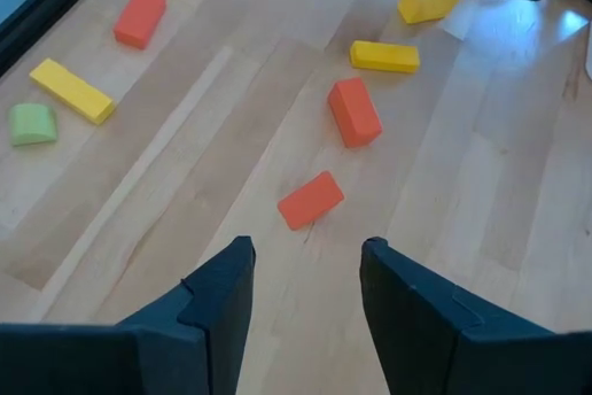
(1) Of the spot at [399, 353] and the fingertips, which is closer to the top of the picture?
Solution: The fingertips are closer to the top edge than the spot at [399, 353].
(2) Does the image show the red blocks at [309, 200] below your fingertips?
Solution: No.
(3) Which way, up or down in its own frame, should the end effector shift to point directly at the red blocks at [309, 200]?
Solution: It's down.
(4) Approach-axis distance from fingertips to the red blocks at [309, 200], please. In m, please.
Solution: Around 0.213 m forward.
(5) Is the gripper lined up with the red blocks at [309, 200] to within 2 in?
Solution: no
